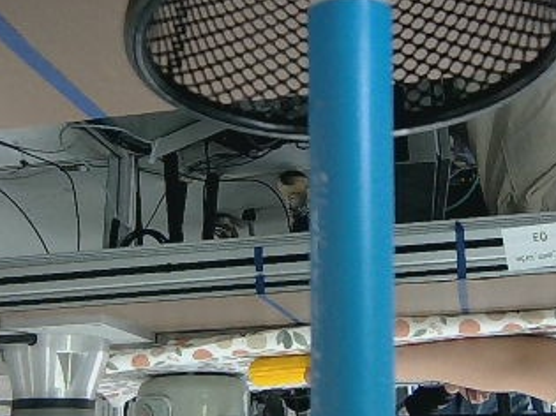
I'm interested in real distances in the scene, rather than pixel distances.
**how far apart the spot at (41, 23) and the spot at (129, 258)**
791 millimetres.

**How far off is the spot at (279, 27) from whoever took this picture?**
203 millimetres.

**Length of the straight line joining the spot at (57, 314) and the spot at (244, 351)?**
339 millimetres.

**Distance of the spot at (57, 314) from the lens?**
1164 millimetres.

